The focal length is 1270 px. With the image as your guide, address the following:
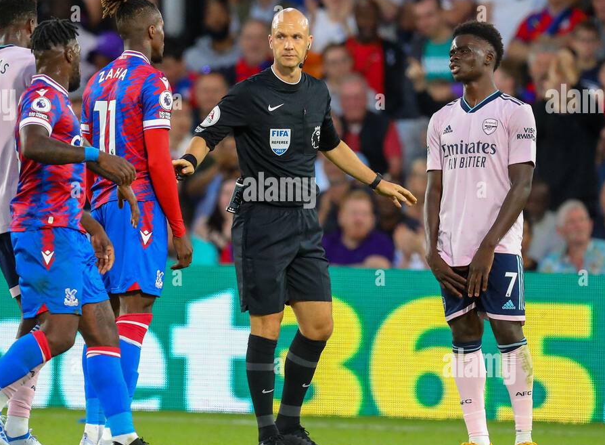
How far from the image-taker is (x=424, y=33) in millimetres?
13259

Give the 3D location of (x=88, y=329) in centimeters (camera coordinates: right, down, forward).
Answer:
(-114, 57, 673)

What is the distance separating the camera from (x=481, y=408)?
24.5 feet

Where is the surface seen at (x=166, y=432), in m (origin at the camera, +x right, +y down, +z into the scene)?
(-0.97, 1.49, 9.00)

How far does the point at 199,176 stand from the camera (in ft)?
42.6

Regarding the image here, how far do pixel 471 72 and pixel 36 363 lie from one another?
3024 mm

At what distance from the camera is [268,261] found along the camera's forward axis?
728cm

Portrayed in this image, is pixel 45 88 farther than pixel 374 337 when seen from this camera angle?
No

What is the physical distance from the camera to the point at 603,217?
11.8 meters

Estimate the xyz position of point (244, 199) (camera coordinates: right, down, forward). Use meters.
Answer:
(-0.34, -0.13, 7.39)

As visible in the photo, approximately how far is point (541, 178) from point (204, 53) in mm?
4205

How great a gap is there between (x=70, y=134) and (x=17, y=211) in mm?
499

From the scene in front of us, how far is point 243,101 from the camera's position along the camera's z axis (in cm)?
740

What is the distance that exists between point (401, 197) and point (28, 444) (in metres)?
2.66

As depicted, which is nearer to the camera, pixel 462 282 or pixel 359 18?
pixel 462 282

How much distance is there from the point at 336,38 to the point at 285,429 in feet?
23.1

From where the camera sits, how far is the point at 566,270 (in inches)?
459

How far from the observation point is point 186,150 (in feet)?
23.7

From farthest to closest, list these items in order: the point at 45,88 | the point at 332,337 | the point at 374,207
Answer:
the point at 374,207
the point at 332,337
the point at 45,88

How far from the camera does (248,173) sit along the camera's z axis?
293 inches

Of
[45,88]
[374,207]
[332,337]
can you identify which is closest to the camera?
[45,88]

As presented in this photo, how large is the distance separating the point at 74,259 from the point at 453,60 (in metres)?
2.56
